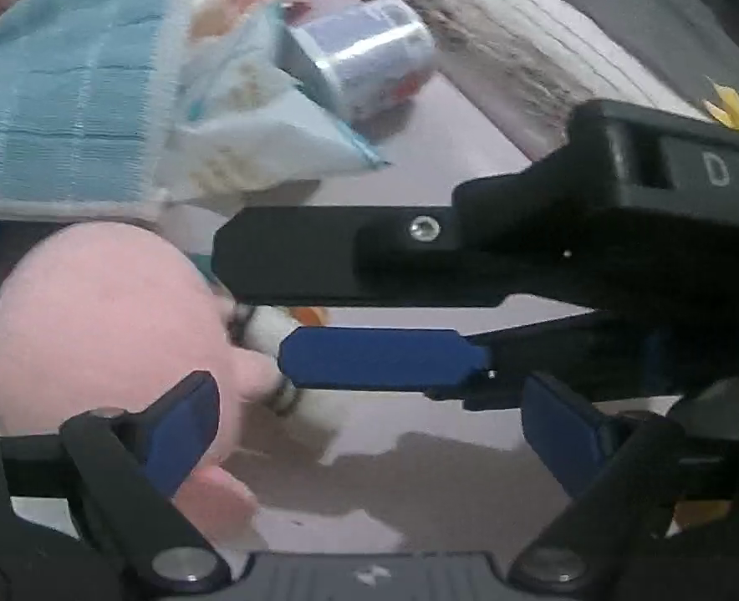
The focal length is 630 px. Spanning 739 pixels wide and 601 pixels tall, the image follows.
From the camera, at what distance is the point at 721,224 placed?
0.295 ft

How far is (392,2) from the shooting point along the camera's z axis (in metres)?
0.257

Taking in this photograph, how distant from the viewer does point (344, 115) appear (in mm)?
247

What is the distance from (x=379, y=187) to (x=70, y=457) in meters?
0.219

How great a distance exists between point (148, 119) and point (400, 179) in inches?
4.87

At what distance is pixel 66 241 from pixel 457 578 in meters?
0.169

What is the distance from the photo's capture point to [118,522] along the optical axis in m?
0.070

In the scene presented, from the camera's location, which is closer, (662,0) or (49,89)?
(49,89)

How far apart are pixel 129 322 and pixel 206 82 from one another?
0.323 feet

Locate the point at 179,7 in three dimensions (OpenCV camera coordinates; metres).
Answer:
(-0.076, -0.115, 0.221)

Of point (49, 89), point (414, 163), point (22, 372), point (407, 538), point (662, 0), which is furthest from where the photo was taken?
point (662, 0)

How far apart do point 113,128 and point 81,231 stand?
0.041 m

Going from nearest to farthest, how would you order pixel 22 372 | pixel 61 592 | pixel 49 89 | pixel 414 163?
1. pixel 61 592
2. pixel 22 372
3. pixel 49 89
4. pixel 414 163

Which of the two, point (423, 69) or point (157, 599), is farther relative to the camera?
point (423, 69)

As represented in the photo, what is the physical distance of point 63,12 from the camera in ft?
0.747

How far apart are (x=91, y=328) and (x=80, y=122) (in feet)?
0.255

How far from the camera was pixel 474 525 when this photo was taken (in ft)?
0.772

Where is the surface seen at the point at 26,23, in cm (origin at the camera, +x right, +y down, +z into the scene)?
(-15.7, -12.1, 23.3)

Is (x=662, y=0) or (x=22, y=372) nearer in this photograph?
(x=22, y=372)

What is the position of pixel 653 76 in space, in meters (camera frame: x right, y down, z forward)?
(0.157, -0.120, 0.304)

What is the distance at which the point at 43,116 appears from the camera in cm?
19.5

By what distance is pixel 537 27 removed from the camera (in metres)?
0.295

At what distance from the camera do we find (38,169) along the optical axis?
0.198 m
